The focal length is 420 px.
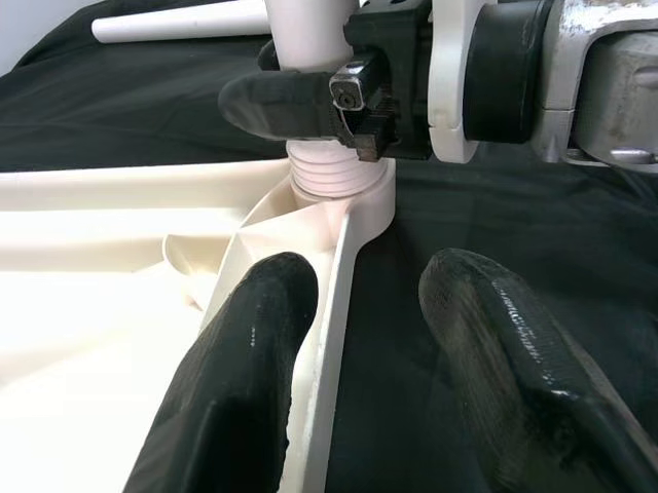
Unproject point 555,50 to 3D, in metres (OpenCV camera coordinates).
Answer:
(0.063, -0.056, 0.119)

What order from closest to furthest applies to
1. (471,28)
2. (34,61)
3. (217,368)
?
(217,368)
(471,28)
(34,61)

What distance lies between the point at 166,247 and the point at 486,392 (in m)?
0.180

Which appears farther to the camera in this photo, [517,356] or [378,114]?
[378,114]

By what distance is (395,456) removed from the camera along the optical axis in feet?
0.574

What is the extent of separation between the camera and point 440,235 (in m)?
0.252

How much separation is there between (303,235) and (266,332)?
14.9 centimetres

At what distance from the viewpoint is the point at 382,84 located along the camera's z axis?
14.4 cm

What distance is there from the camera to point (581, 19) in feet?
0.369

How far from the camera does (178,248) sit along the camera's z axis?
21.5cm

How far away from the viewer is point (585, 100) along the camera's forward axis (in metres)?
0.124

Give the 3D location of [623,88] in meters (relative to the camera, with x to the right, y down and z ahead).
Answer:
(0.078, -0.043, 0.114)

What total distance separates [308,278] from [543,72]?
95 millimetres

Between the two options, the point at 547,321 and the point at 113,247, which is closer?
the point at 547,321

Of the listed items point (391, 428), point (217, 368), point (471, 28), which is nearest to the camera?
point (217, 368)

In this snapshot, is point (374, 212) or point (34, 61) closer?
point (374, 212)

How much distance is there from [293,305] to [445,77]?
9.0cm

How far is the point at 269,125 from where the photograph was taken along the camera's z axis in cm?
17.8

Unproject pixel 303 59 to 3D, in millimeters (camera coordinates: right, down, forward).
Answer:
(-11, -71, 159)

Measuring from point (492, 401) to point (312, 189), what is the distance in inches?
6.39

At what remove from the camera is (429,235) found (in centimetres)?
25.3

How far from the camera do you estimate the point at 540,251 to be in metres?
0.231

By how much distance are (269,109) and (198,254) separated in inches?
3.39
